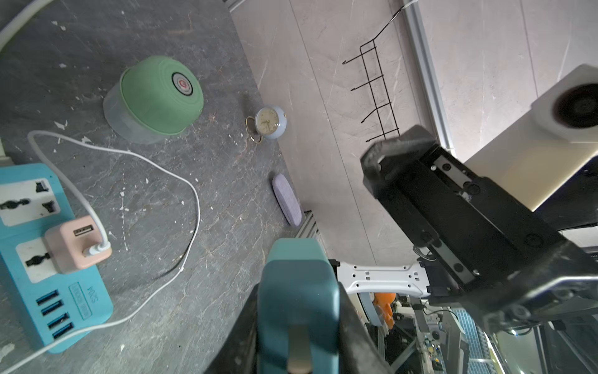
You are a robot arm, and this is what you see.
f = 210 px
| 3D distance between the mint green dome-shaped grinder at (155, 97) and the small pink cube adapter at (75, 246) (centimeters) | 16.0 |
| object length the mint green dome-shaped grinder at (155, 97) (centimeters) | 12.7 |
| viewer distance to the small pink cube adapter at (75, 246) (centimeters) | 17.3 |
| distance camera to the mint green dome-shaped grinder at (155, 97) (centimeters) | 24.5 |
